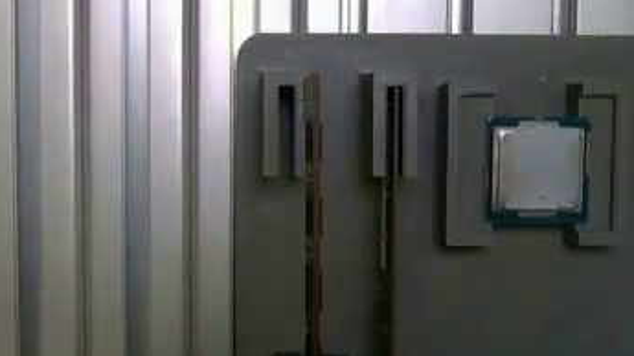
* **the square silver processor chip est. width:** 3.2 centimeters
